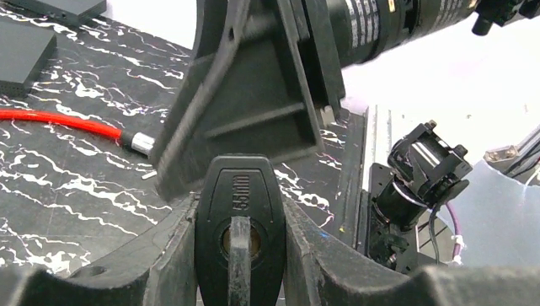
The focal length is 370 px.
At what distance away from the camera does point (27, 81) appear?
1.640ft

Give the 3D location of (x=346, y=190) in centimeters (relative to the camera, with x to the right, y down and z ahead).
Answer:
(11.5, 5.8, 56.0)

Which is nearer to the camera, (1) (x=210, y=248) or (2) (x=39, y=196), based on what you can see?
(1) (x=210, y=248)

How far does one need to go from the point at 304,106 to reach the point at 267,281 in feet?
0.28

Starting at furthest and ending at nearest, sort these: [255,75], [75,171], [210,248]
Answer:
1. [75,171]
2. [255,75]
3. [210,248]

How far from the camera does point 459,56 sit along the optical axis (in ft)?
2.21

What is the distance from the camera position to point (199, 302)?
362 mm

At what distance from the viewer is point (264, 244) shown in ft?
0.38

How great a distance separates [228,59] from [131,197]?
1.062ft

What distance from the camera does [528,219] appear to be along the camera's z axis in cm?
63.9

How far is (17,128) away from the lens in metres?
0.46

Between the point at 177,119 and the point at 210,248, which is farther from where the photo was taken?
the point at 177,119

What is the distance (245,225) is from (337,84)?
9.7 centimetres

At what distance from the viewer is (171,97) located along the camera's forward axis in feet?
1.96

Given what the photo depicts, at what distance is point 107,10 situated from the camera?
759mm

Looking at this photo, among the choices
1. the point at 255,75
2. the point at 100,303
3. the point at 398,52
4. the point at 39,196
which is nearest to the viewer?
the point at 100,303

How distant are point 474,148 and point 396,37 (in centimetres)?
29.7

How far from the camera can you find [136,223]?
1.339ft

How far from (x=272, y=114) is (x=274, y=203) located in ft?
0.22

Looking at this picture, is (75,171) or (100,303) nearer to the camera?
(100,303)

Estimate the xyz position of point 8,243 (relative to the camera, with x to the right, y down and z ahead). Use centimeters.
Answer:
(-26.5, 9.1, 34.7)

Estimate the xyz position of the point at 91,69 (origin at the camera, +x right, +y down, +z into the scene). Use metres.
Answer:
(-0.298, -0.139, 0.589)

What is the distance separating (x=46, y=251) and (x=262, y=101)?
0.31 meters
